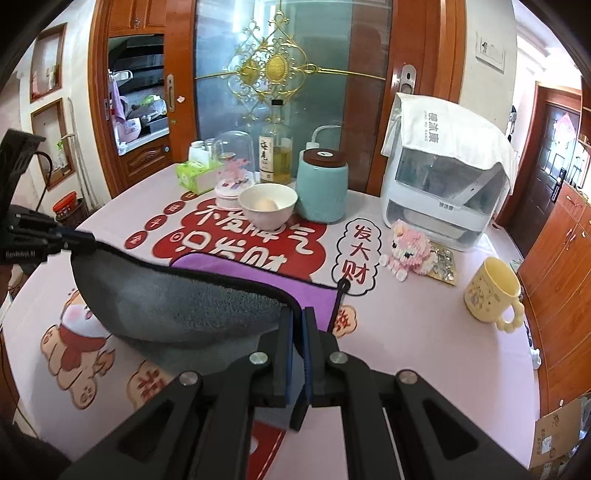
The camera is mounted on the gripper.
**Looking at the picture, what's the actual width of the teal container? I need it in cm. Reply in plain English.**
To grasp the teal container, the gripper must open about 10 centimetres.

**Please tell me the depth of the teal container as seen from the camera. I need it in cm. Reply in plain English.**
The teal container has a depth from the camera of 39 centimetres.

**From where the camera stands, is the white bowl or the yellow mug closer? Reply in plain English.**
Of the yellow mug and the white bowl, the one nearer the lens is the yellow mug.

